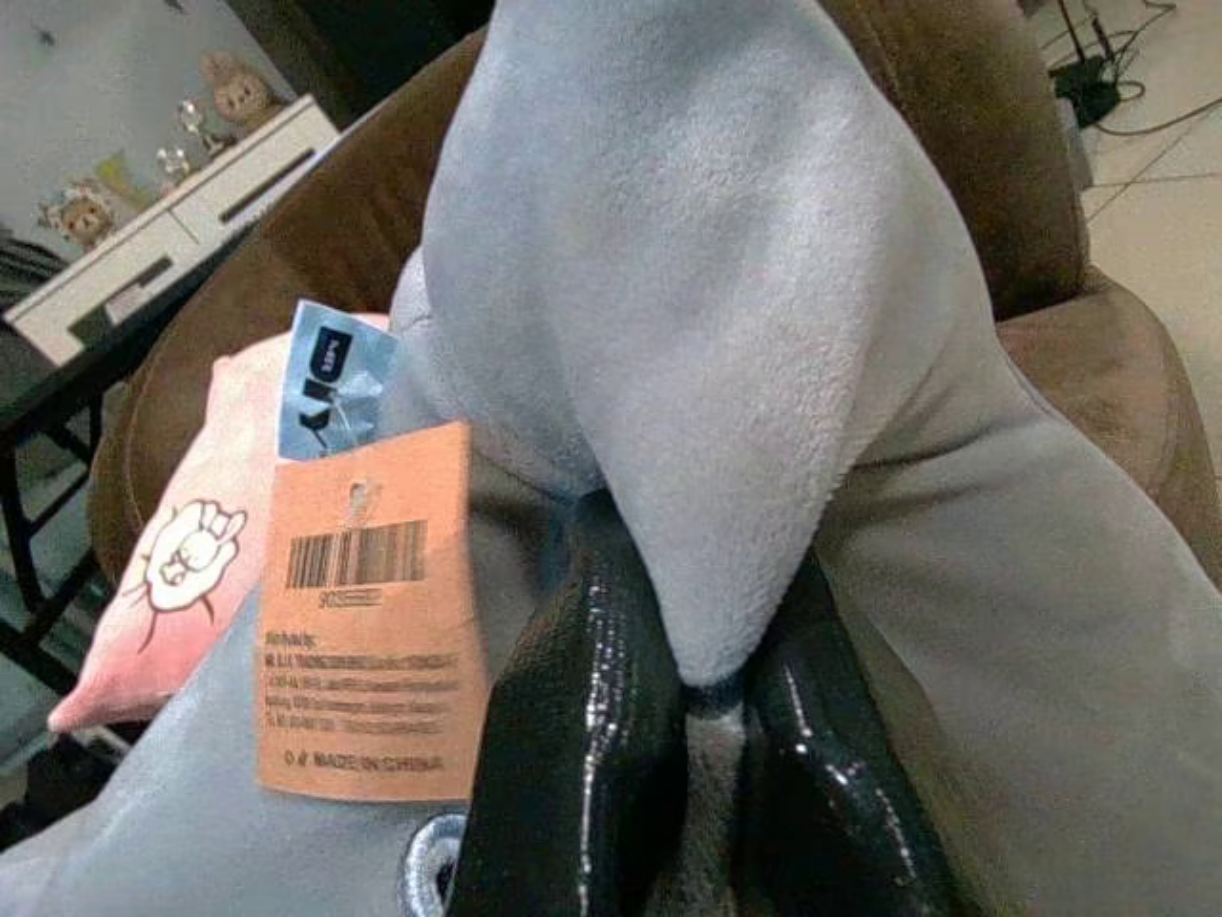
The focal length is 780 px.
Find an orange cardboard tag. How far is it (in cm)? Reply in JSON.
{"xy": [367, 612], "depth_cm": 10.3}
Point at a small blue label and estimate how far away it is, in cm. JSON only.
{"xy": [327, 379], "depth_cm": 12.3}
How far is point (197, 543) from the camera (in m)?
0.528
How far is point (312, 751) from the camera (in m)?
0.105
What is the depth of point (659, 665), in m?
0.064
